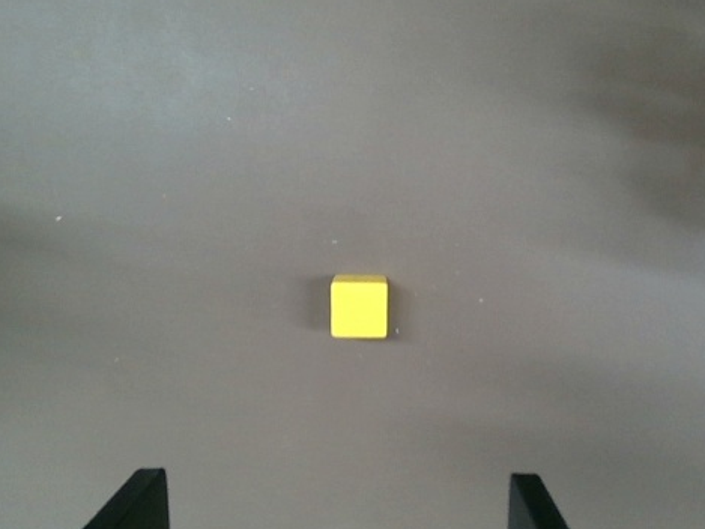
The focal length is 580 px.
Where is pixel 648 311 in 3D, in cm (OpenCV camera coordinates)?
(28.6, 4.6, 54.5)

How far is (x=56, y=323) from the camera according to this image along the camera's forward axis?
583 mm

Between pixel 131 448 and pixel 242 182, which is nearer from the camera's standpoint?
pixel 242 182

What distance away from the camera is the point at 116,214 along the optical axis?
22.25 inches

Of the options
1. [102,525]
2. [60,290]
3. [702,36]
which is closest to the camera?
[102,525]

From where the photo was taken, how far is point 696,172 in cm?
52.6

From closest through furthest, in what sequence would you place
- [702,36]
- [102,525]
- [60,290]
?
1. [102,525]
2. [702,36]
3. [60,290]

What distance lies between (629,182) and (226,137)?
378mm

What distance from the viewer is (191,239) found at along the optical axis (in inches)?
22.20

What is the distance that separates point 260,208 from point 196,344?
0.149 meters

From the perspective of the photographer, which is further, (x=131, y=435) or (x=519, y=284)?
(x=131, y=435)

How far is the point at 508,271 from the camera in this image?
549 millimetres

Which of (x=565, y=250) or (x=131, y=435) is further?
(x=131, y=435)

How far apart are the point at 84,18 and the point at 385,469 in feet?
1.686

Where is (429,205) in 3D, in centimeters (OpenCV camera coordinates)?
(7.2, -5.6, 54.6)

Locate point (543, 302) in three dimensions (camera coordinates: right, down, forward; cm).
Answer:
(18.4, 3.7, 55.0)

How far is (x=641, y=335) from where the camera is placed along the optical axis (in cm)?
54.8

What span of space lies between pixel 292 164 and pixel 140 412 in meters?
0.291

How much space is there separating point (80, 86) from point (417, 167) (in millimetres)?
321

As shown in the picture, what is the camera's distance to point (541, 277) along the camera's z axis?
0.547 m

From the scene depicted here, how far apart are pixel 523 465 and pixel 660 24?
43.6 centimetres

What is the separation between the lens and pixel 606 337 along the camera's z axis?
550 millimetres

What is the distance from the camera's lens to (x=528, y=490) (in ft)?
0.436
